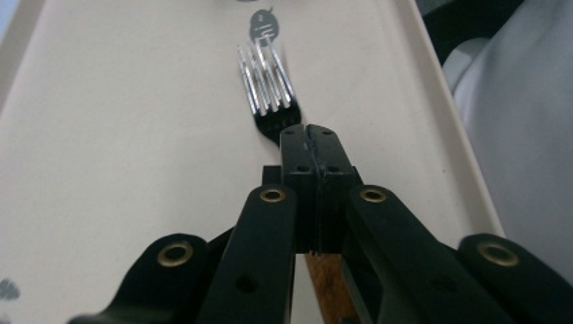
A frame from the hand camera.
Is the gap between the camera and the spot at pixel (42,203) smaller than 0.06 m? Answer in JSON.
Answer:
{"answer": false}
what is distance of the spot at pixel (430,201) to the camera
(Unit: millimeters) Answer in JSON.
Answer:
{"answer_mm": 125}
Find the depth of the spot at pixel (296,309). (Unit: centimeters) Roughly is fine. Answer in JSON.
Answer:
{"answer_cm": 12}
